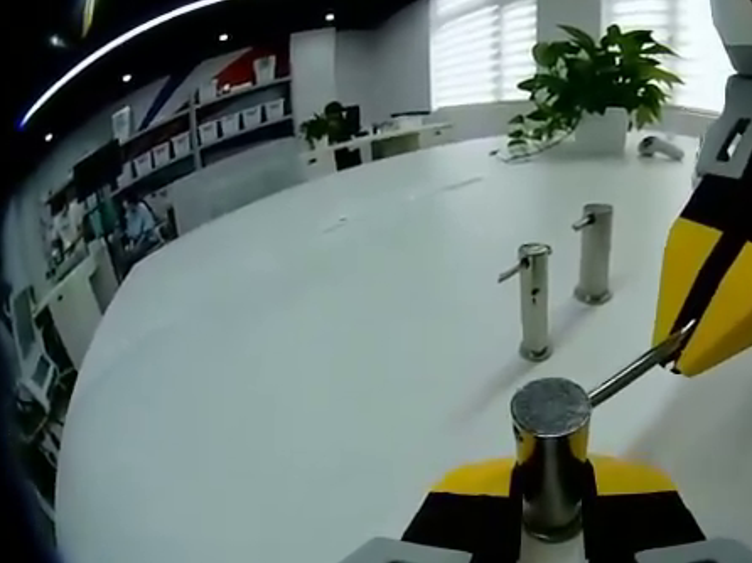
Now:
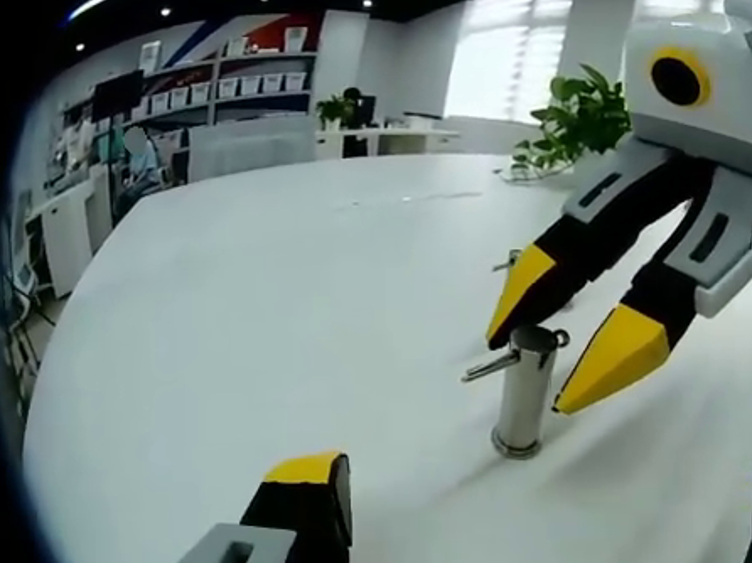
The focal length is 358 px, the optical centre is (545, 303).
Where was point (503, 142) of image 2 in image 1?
[496, 123]
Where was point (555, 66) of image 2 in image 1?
[533, 38]
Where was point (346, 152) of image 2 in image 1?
[340, 165]
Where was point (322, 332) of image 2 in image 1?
[317, 389]
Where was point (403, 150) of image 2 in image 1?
[398, 151]
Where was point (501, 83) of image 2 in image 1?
[482, 65]
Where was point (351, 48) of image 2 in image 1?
[323, 64]
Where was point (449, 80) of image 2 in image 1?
[429, 73]
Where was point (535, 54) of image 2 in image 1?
[510, 31]
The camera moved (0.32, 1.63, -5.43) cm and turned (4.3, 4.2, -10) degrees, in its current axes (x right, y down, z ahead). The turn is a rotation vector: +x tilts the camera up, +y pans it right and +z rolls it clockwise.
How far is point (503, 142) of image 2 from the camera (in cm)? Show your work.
Same point in image 1: (496, 123)
Lens distortion: too large to triangulate
Depth by eye ≈ 332.2 cm
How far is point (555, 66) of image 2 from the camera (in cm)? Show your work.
Same point in image 1: (533, 38)
Lens distortion: too large to triangulate
Depth by eye ≈ 274.0 cm
